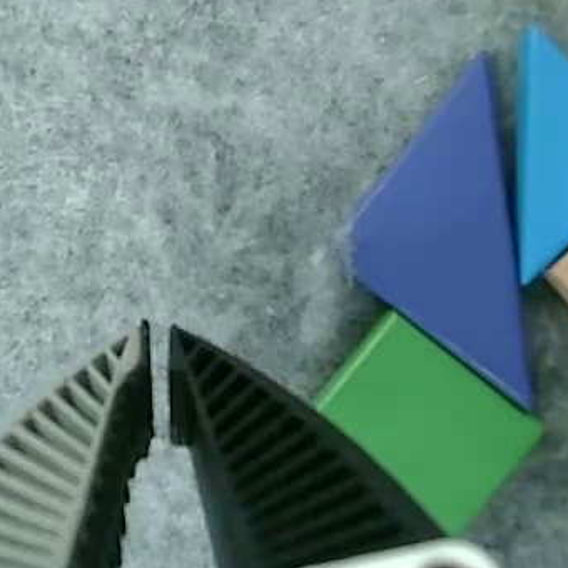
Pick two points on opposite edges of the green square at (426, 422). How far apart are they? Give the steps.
Actual span ≈ 3.5 cm
Opposite edges: (348, 358), (500, 483)
Span in the image = √((500 − 348)² + (483 − 358)²) = 197 px
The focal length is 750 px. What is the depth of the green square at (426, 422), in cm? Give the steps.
Depth = focal length × actual span / span in the image = 750 × 3.5 / 197 = 13.3 cm
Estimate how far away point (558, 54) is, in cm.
13.7
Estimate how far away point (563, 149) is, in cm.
13.7
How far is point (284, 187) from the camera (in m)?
0.15
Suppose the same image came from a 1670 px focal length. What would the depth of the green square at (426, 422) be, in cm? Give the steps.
Depth = focal length × actual span / span in the image = 1670 × 3.5 / 197 = 29.7 cm
